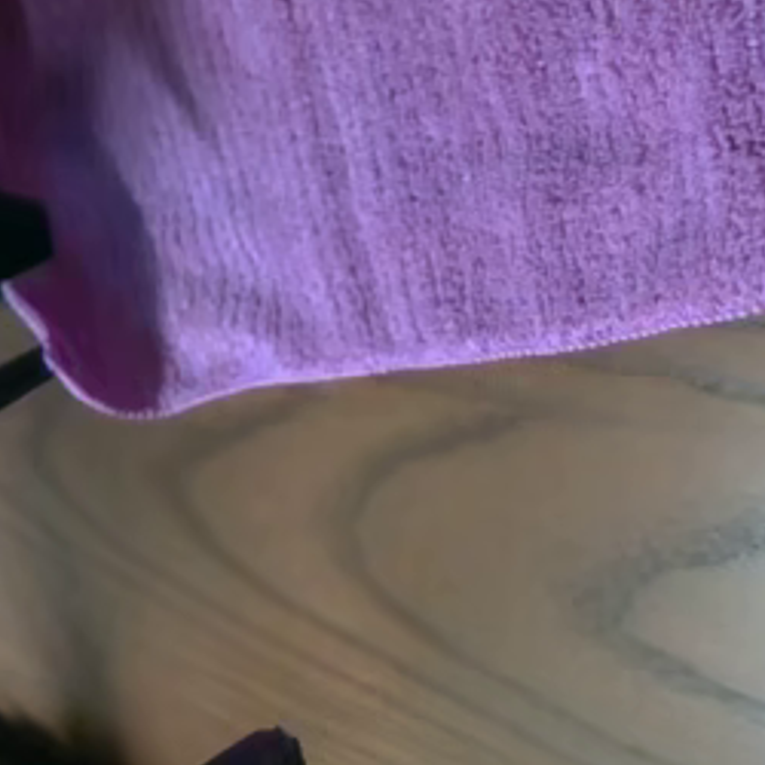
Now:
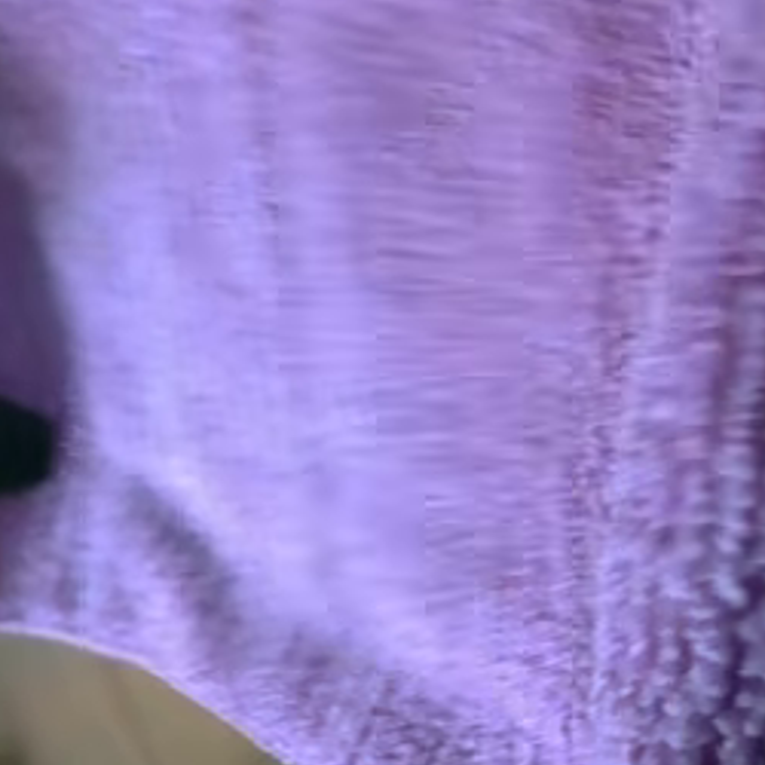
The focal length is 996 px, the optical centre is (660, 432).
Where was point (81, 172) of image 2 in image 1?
[126, 93]
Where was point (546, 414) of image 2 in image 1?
[503, 103]
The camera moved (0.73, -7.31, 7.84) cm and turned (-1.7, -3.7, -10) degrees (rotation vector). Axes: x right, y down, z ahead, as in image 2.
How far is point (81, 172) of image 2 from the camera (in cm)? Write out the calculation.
Match in image 1: (126, 93)
Lens distortion: small
Corrected for the turn = (126, 93) rotated by (1.7, 3.7, 10) degrees = (268, -10)
Parallax in x = 268 - 81 = 187 px
Pixels from centre = 268 - 660 = -392 px
Depth = (focal length * move right - pixels from centre * move ahead) / parallax = (996 * 0.73 - (-392) * 7.84) / 187 = (727.08 - (-3073.28)) / 187 = 3800.36 / 187 = 20.3 cm
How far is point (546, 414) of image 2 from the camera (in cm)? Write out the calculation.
Match in image 1: (503, 103)
Lens distortion: small
Corrected for the turn = (503, 103) rotated by (1.7, 3.7, 10) degrees = (629, 55)
Parallax in y = 55 - 414 = -359 px
Pixels from centre = 55 - 432 = -377 px
Depth = (focal length * move down - pixels from centre * move ahead) / parallax = (996 * (-7.31) - (-377) * 7.84) / (-359) = (-7280.76 - (-2955.68)) / (-359) = -4325.08 / (-359) = 12.0 cm
